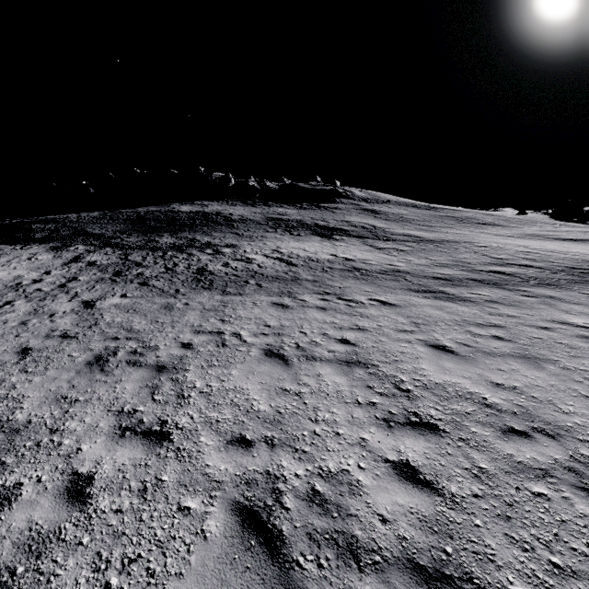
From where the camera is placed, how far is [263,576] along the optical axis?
106 inches

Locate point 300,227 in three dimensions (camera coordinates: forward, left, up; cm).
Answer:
(3447, -70, 781)

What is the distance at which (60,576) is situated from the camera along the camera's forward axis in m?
2.73

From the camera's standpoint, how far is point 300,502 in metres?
3.40

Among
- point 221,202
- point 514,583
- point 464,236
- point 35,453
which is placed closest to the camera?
point 514,583

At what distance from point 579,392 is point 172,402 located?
743cm

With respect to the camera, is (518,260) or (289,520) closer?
(289,520)

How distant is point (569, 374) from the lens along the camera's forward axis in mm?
6047

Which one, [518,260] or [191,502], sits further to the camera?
[518,260]

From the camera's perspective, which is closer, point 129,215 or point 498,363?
point 498,363

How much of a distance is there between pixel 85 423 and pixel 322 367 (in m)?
4.36

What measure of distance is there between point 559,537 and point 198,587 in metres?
3.57

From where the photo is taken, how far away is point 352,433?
14.7 feet

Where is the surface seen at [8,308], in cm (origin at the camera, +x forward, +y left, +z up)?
(1125, 1092, -54)

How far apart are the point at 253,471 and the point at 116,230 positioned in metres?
35.2

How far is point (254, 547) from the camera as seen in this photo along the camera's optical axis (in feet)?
9.67

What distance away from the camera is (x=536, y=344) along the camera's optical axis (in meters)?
7.44

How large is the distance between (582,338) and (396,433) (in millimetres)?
7014

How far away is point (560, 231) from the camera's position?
141 ft

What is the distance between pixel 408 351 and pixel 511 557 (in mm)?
4542

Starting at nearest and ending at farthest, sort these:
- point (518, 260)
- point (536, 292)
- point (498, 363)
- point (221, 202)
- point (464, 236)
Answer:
1. point (498, 363)
2. point (536, 292)
3. point (518, 260)
4. point (464, 236)
5. point (221, 202)

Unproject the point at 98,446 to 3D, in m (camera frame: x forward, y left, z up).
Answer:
(4.29, 2.85, -2.22)

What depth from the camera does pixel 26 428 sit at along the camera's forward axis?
4.71 meters
